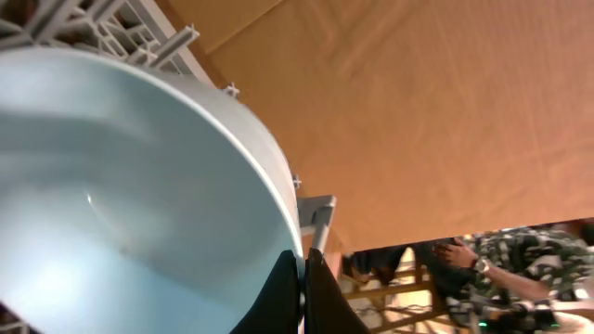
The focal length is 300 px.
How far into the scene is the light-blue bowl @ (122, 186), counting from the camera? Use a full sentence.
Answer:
The z-distance from the camera to the light-blue bowl @ (122, 186) is 13.3 cm.
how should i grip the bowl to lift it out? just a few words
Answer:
pinch the rim and lift gently
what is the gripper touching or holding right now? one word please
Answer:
bowl
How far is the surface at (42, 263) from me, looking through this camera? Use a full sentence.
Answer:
The camera sees the surface at (42, 263) at a depth of 12.1 cm.
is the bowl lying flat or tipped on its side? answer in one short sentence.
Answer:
the bowl looks tipped on its side.
